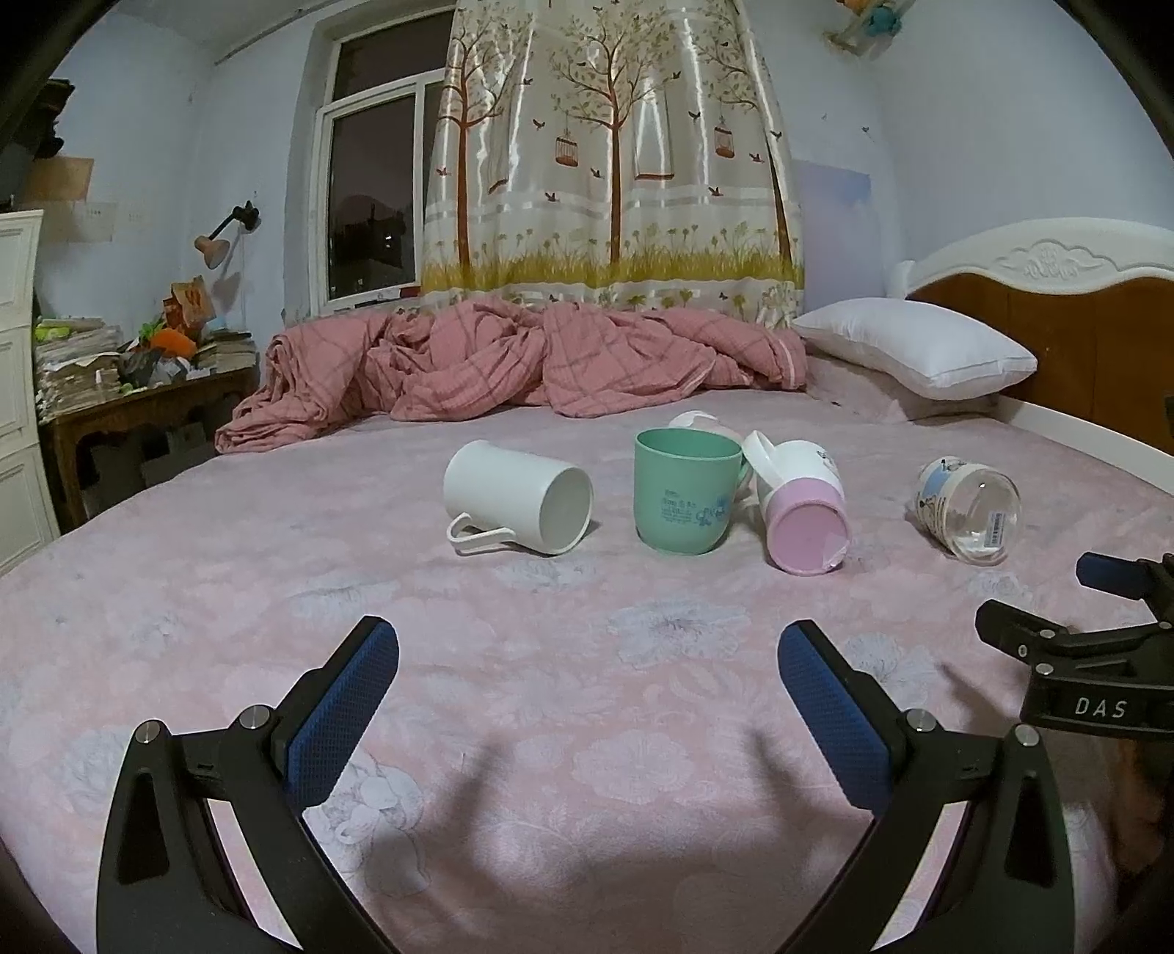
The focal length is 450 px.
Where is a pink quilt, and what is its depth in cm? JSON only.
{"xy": [588, 763], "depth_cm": 15.6}
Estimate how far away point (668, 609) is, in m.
0.267
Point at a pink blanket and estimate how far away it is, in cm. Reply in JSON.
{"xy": [470, 359], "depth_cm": 98.2}
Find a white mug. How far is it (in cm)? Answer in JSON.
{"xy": [523, 498], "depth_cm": 33.8}
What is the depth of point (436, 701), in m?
0.191
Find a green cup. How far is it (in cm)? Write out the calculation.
Position in the image: (690, 472)
Edge pixels: (635, 489), (735, 493)
Apparent size = sqrt((735 - 635)^2 + (493 - 489)^2) = 100 px
Actual size: about 8.0 cm
Depth = focal length * actual size / apparent size = 450 * 8.0 / 100 = 36.0 cm
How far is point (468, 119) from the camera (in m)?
1.063
